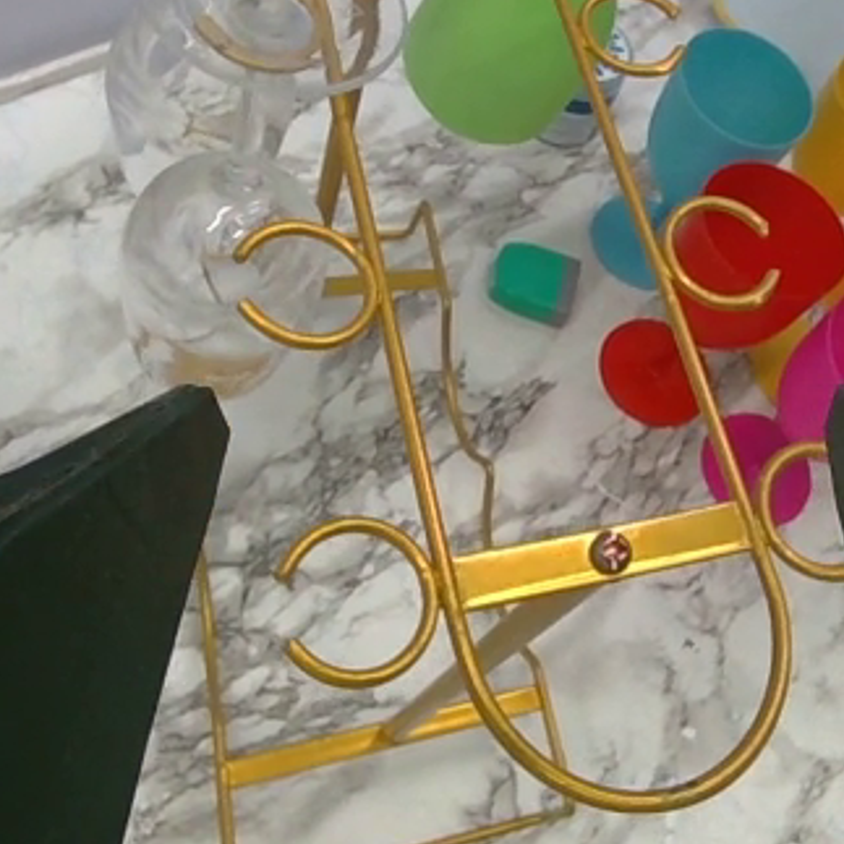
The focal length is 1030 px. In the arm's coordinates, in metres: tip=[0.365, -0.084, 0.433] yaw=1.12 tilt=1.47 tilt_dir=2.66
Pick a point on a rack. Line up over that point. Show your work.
Rack: at (529, 584)
Where the gripper would land: (425, 582)
Gap right in the picture: about 0.021 m
Gap up in the picture: about 0.002 m
Picture right, in the arm's axes = (cos(yaw), sin(yaw)) = (cos(1.12), sin(1.12)) = (0.436, 0.900)
Picture up, in the arm's axes = (-sin(yaw), cos(yaw)) = (-0.900, 0.436)
Move = gap right * picture right + gap up * picture up = 0.021 * (0.436, 0.900) + 0.002 * (-0.900, 0.436) = (0.007, 0.020) m
Target = tip + move = (0.365, -0.084) + (0.007, 0.020) = (0.372, -0.064) m
Distance to move = sqrt(0.007^2 + 0.020^2) = 0.021 m
Lined up before moving (within 0.02 m)? 0.021 >= 0.02, so no
